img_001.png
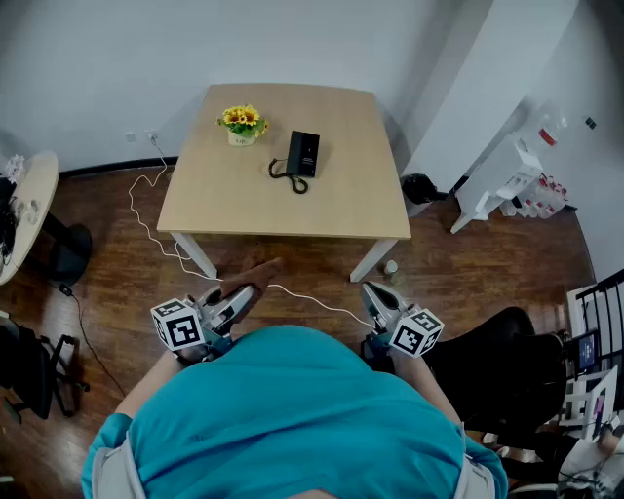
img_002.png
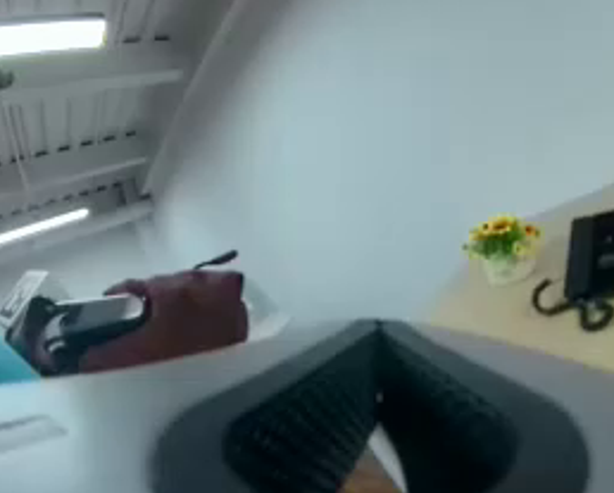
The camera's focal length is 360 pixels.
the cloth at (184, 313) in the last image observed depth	0.28 meters
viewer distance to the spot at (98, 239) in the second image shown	4.95 meters
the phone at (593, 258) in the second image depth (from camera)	0.51 meters
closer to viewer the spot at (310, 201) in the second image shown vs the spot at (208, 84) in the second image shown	the spot at (310, 201) in the second image shown
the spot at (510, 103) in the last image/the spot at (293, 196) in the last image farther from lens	the spot at (293, 196) in the last image
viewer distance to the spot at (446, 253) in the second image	1.60 meters
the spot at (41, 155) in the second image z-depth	3.31 meters
